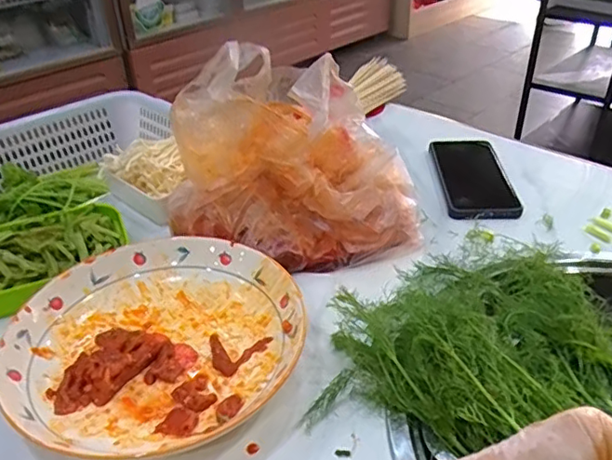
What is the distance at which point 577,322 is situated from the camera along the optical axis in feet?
1.526

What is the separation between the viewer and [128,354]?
0.438 meters

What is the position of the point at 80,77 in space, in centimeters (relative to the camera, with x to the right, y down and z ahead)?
(-80.0, -53.9, 204.0)

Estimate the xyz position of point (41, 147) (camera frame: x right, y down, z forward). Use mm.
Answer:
(-431, -134, 937)

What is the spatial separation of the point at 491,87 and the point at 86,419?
7.442 ft

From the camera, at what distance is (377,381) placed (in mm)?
426

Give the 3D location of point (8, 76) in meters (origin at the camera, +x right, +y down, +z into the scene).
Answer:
(-0.972, -0.500, 1.882)

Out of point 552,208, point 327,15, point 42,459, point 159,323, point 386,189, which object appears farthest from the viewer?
point 327,15

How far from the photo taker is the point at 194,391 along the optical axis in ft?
1.388

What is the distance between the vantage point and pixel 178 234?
536 millimetres

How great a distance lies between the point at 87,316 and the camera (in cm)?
48.5

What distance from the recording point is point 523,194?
630 millimetres

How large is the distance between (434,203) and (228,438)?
34.6 centimetres

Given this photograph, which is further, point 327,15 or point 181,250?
point 327,15

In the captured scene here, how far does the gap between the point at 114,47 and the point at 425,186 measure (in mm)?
1670

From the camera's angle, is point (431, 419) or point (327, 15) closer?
point (431, 419)

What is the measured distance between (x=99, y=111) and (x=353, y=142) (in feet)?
1.891

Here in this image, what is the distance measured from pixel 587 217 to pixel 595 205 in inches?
1.14

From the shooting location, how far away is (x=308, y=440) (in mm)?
404

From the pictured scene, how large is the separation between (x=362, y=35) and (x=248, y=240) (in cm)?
237.1

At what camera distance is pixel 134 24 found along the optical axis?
1.994 m

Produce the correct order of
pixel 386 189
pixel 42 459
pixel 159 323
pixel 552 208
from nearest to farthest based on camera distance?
pixel 42 459, pixel 159 323, pixel 386 189, pixel 552 208
